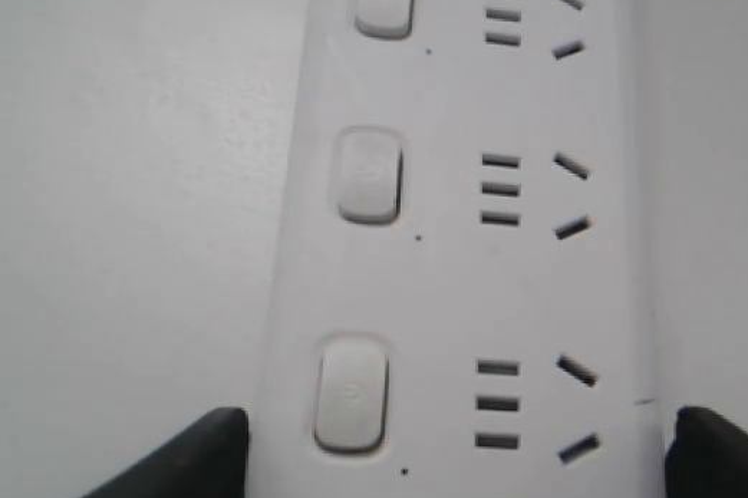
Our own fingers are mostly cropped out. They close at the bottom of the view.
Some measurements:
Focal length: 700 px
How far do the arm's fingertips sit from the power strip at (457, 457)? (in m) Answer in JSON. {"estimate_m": 0.009}
